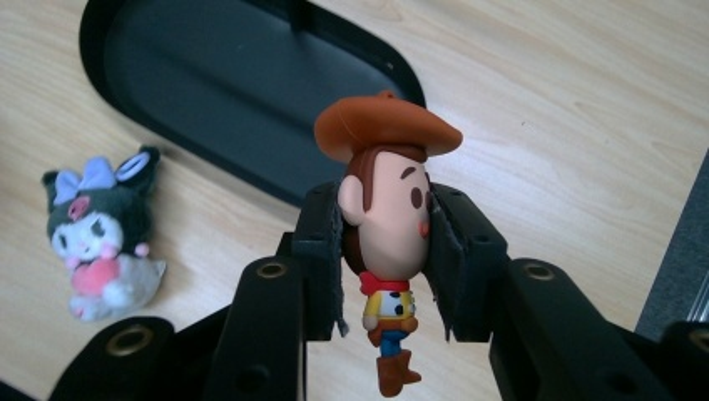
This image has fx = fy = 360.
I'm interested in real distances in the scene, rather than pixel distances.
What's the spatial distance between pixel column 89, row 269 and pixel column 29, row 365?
roughly 4.8 in
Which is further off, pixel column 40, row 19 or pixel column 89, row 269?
pixel column 40, row 19
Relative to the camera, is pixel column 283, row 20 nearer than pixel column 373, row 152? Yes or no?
no
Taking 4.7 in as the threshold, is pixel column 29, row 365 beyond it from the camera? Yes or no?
yes
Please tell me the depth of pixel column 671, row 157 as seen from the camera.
roughly 12.5 in
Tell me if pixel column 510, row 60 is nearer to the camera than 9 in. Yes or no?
no
